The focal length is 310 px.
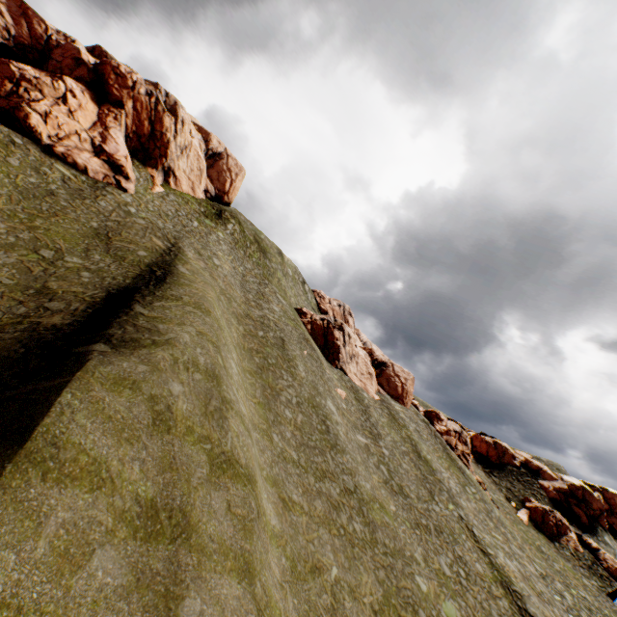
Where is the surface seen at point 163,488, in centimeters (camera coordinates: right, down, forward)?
(-523, 648, 1112)

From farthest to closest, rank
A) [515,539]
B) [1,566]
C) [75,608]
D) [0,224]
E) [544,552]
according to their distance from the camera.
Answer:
[544,552] → [515,539] → [0,224] → [75,608] → [1,566]

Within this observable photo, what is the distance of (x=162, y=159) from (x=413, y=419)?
2065 inches

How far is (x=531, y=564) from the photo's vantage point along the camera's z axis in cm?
3569

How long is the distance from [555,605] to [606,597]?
58.4 feet

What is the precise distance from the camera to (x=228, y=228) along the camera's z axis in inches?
1917

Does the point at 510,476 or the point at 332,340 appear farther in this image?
the point at 510,476

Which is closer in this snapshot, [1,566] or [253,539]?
[1,566]

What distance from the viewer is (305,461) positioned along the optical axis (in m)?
23.0

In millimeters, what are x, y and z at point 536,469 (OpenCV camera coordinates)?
(43189, 30588, 58438)

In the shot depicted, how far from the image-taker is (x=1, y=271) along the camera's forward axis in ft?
59.0

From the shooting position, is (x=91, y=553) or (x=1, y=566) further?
(x=91, y=553)

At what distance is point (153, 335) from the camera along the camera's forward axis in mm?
16422

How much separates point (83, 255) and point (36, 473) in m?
19.3

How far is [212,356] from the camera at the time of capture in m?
18.0

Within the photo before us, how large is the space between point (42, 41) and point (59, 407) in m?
48.9

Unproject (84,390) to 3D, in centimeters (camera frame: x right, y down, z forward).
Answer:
(-778, 286, 1071)

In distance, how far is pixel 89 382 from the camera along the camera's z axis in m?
11.1

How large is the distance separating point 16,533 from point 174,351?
29.1ft

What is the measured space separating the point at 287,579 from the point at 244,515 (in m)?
4.32

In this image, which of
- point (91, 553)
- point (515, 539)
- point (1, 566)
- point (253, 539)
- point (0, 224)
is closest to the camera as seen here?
point (1, 566)

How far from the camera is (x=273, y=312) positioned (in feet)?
134

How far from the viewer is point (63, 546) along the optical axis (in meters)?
8.02
